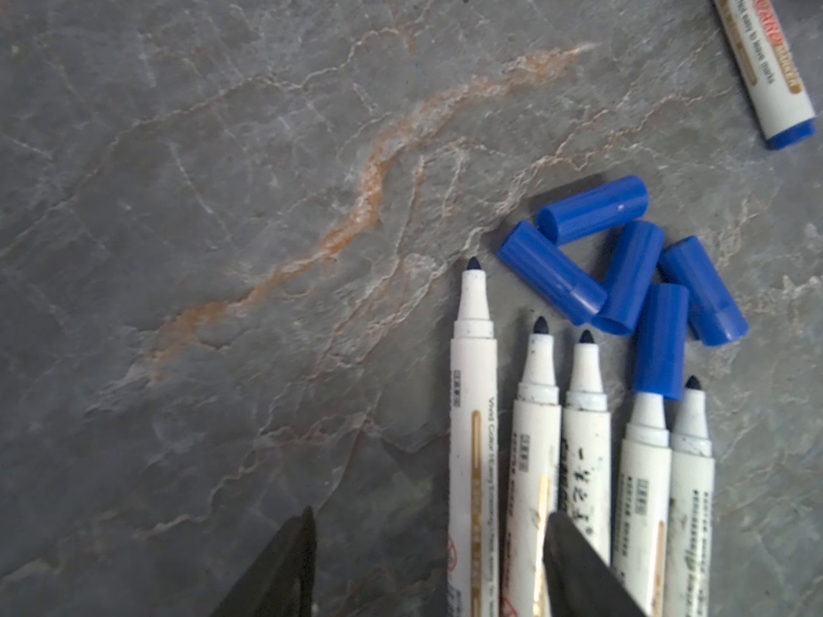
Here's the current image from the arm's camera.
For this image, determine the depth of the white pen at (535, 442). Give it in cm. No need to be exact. about 11 cm
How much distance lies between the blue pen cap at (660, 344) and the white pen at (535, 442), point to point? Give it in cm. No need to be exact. about 5 cm
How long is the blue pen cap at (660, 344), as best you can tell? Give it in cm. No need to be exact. about 3 cm
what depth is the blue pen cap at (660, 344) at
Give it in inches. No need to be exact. about 5 in
